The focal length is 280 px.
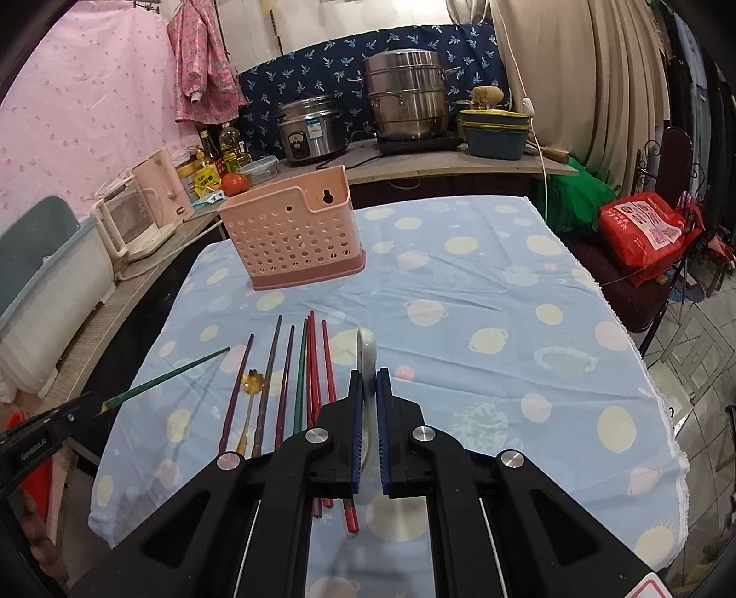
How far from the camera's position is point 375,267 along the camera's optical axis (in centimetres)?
41.0

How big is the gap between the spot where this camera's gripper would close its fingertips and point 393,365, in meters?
0.153

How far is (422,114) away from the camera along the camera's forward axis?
74.0 cm

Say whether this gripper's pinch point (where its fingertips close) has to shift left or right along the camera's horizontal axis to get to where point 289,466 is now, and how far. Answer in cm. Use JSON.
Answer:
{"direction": "left", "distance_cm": 2.2}

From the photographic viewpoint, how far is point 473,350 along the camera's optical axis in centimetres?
27.2

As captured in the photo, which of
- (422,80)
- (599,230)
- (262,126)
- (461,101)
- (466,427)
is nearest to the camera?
(466,427)

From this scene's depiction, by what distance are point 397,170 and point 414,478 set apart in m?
0.757

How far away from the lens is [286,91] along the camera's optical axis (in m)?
0.961

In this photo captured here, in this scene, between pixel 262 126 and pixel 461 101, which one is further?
pixel 262 126

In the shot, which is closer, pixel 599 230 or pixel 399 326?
pixel 399 326

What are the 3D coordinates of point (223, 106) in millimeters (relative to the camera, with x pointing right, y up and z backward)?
(-662, 918, -922)

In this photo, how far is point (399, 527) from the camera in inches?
6.45

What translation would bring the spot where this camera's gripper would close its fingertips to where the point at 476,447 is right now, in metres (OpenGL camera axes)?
(0.085, -0.075, -0.071)

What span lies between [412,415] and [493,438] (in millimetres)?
157

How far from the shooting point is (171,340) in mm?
387

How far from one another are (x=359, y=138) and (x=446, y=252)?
1.042m

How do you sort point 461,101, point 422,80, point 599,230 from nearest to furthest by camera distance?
point 422,80 → point 599,230 → point 461,101

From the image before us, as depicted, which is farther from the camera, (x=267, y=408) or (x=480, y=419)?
(x=267, y=408)

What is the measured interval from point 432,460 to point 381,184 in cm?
82.0

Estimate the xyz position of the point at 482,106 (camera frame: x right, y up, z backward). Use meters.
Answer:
(0.408, 0.734, -0.777)

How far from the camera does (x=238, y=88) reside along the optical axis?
2.915 ft

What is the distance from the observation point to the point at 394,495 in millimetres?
65

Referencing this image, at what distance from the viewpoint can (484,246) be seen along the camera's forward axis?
40.0 centimetres

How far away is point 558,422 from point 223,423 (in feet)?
1.067

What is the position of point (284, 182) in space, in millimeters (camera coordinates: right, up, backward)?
(-126, 186, -377)

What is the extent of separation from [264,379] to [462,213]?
44.1cm

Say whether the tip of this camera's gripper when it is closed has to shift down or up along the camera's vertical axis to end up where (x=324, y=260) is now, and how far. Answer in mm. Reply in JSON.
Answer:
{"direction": "up", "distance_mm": 106}
